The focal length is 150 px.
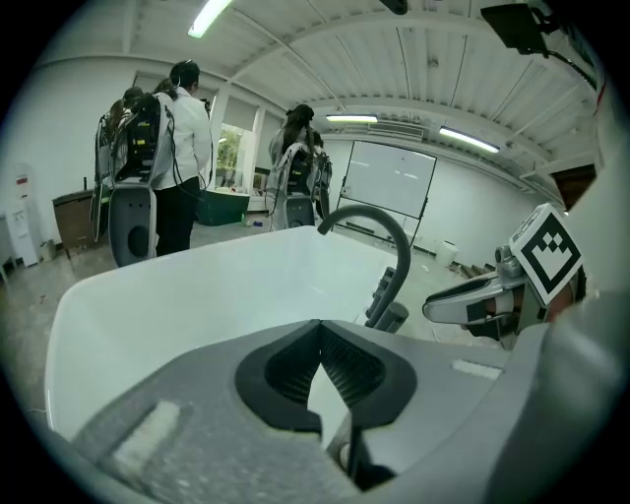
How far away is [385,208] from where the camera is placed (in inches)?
75.74

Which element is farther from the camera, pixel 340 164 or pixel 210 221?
pixel 340 164

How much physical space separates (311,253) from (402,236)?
3.119 feet

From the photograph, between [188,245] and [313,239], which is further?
[313,239]

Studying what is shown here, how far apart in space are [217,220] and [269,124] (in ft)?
8.556

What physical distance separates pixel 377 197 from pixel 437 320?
2.091m

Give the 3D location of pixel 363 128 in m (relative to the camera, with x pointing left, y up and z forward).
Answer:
(-1.173, 3.091, 3.071)

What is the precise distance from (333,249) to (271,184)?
2.479 ft

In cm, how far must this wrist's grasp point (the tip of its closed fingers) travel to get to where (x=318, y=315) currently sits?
89.5

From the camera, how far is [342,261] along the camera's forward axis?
1.066 metres

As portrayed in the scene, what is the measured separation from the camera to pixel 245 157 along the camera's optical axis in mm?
2842

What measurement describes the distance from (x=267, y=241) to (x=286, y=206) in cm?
45.9

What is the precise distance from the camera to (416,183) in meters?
1.659

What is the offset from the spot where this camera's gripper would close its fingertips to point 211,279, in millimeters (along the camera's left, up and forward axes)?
(487, -77, 474)

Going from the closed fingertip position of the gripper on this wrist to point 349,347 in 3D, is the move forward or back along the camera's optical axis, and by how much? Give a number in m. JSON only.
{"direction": "back", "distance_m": 0.036}

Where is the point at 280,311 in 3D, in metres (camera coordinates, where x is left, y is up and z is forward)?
(0.235, -0.388, 0.887)

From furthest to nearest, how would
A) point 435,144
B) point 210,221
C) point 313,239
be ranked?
point 435,144 → point 210,221 → point 313,239

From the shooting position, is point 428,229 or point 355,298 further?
point 428,229

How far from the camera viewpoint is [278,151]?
1.040 m

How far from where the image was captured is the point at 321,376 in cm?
57.7

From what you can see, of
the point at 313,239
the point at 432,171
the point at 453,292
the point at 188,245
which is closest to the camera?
the point at 453,292

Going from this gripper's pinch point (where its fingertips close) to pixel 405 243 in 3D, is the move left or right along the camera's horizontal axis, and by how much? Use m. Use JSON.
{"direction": "right", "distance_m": 0.141}

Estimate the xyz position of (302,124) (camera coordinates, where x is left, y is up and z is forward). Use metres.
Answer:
(0.119, 1.018, 0.992)

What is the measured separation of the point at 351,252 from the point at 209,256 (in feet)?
2.794

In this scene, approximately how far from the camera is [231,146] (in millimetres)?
2565

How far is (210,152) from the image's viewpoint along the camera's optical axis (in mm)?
659

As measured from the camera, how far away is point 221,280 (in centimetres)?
62.9
